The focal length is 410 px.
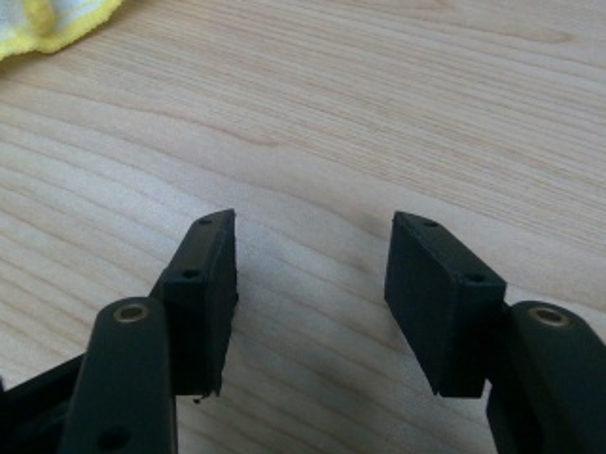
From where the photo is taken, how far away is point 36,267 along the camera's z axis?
10.7cm

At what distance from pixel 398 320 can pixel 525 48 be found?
12.5 cm

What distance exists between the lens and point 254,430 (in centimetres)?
9.5

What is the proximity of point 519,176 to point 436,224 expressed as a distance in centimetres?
6.2

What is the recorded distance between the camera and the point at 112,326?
6.1 cm

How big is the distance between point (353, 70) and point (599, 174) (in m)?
0.09

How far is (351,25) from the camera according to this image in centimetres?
16.2

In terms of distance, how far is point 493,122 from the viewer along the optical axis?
14.5 centimetres

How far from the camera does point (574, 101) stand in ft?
0.50

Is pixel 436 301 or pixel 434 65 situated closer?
pixel 436 301

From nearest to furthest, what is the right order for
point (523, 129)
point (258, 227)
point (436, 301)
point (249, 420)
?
point (436, 301)
point (249, 420)
point (258, 227)
point (523, 129)

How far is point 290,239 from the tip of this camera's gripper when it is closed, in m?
0.007

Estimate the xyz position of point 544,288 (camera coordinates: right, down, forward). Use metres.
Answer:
(0.066, 0.017, 0.118)

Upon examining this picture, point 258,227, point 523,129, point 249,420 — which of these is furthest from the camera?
point 523,129

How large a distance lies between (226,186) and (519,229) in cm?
8.8

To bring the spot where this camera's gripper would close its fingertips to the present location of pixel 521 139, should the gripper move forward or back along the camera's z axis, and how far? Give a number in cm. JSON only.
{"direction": "forward", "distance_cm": 3.0}

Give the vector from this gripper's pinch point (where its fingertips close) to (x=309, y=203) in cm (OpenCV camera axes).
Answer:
(0.2, -1.4, 1.1)

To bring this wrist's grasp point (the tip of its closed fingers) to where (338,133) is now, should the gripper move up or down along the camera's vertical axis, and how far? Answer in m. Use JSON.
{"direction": "up", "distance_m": 0.037}

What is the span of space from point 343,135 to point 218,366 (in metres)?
0.09

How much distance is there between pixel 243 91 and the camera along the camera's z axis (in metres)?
0.14

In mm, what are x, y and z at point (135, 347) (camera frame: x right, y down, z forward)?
(-24, 17, 57)

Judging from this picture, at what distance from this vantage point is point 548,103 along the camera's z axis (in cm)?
15.1

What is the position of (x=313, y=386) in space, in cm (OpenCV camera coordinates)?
(0.2, 3.9, 10.0)

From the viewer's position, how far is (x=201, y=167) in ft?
0.41

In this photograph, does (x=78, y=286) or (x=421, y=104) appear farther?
(x=421, y=104)

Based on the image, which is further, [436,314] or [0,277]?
[0,277]
